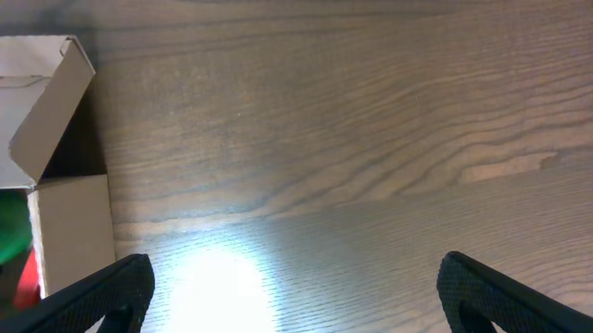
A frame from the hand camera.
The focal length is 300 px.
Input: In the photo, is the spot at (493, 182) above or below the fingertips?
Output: above
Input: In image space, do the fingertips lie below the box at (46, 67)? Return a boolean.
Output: true
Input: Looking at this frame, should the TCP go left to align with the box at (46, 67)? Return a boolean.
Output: true
